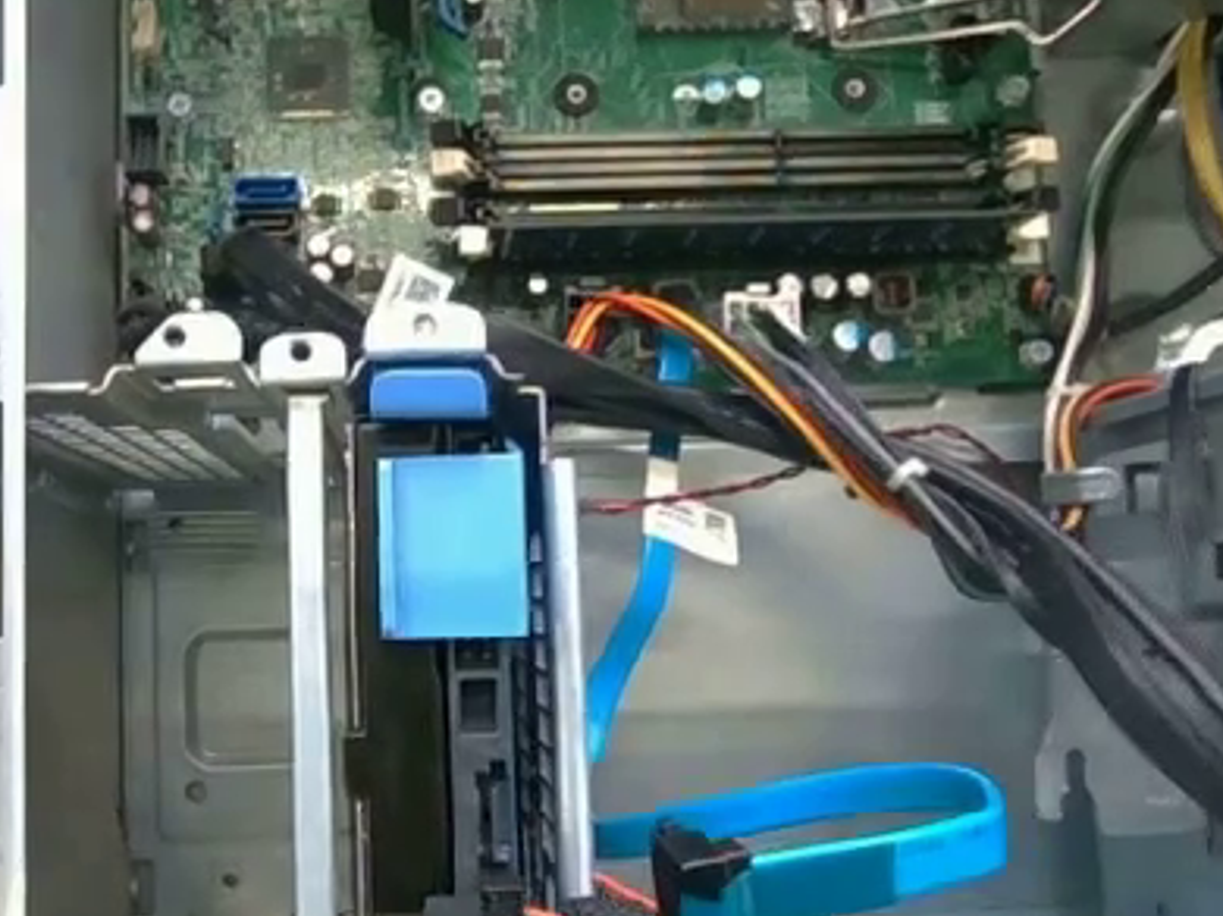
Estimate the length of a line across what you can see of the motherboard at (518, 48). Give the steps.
True size ≈ 24.4 cm
Opposite edges: (123, 48), (1030, 48)
Size in pixels = 1030 - 123 = 907 px
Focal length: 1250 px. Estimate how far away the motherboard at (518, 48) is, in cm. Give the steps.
Distance = focal length × true size / size in pixels = 1250 × 24.4 / 907 = 33.6 cm
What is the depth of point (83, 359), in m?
0.271
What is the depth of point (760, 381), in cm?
27.4
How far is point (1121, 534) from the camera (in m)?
0.288
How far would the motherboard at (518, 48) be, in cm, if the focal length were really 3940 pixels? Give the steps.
Distance = focal length × true size / size in pixels = 3940 × 24.4 / 907 = 106.0 cm
